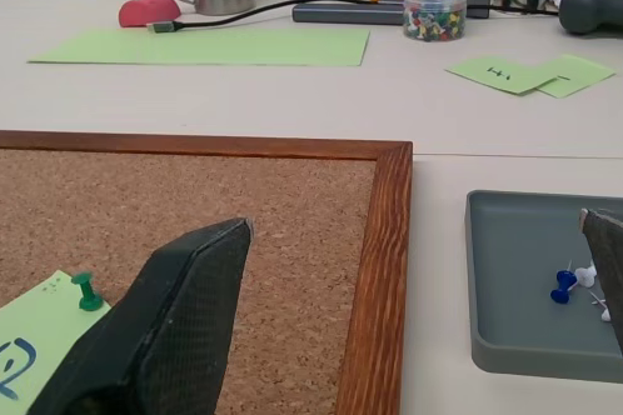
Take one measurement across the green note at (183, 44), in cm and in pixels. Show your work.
Actual span ≈ 29.7 cm
Opposite edges: (60, 44), (364, 46)
Apparent span = √((364 - 60)² + (46 - 44)²) = 304 px
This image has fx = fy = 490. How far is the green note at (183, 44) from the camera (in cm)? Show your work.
Depth = focal length · actual span / apparent span = 490 · 29.7 / 304 = 47.9 cm
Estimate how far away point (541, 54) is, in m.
0.43
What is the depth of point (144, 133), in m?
0.31
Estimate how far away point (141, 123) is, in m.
0.32
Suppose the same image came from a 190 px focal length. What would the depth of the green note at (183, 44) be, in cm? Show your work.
Depth = focal length · actual span / apparent span = 190 · 29.7 / 304 = 18.6 cm
